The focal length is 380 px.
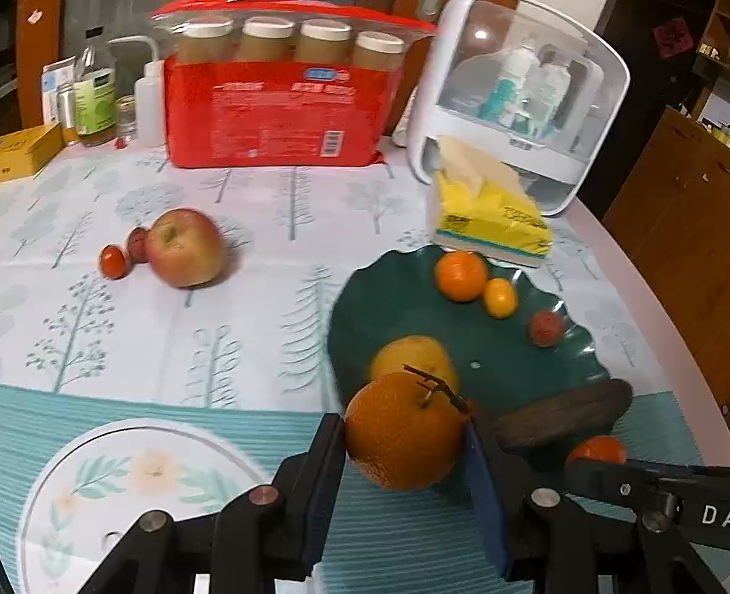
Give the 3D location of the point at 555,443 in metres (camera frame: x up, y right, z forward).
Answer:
(-0.101, 0.131, 0.225)

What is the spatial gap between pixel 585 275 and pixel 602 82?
0.273 m

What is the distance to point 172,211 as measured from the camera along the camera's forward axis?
0.908ft

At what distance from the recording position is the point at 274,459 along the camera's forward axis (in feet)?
0.703

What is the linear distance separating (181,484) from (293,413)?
0.292 ft

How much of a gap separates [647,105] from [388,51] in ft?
6.616

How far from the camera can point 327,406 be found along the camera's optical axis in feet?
0.814

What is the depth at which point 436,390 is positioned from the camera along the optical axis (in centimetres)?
10.9

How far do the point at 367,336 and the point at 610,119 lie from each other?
0.442 metres

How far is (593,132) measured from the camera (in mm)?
419

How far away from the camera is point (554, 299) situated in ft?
1.109

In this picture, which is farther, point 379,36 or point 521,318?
point 379,36

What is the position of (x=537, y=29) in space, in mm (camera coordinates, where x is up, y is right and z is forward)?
(395, 234, 404)

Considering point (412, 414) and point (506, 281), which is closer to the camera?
point (412, 414)

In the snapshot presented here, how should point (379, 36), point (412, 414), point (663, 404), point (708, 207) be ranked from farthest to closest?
point (708, 207) → point (379, 36) → point (663, 404) → point (412, 414)

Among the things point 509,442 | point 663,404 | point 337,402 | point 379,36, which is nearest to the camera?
point 509,442

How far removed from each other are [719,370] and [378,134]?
5.561ft

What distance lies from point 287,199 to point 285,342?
20.1 centimetres

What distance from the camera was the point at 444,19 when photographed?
0.378 m

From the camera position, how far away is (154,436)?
0.206 metres

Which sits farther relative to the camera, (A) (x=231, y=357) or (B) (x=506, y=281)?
(B) (x=506, y=281)

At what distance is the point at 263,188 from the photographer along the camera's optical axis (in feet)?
1.396

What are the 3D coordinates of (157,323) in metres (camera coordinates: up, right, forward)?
(-0.018, -0.164, 0.267)
